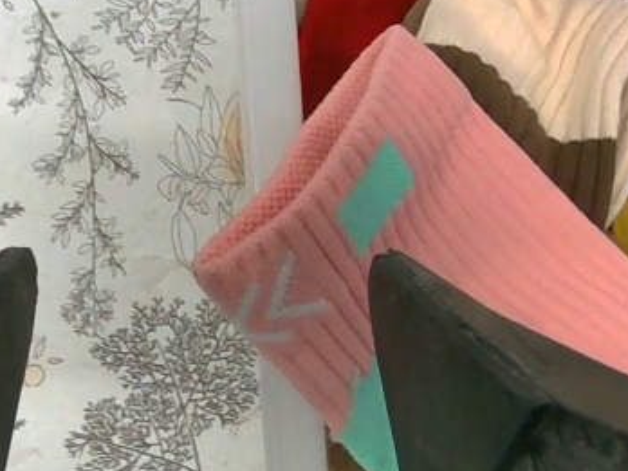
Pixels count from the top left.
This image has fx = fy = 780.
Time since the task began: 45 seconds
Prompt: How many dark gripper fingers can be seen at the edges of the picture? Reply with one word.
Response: Two

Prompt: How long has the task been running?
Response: The task has been running for 45 seconds.

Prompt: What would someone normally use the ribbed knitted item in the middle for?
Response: Wearing on a foot

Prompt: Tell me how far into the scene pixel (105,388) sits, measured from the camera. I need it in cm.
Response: 26.4

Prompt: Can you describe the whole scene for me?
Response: A pink ribbed sock with teal patches lies with other knitted fabrics in brown, cream and red. To the left is a pale surface printed with line drawings of plants, bordered by a white edge. Dark gripper parts reach in from the left edge and the lower right.

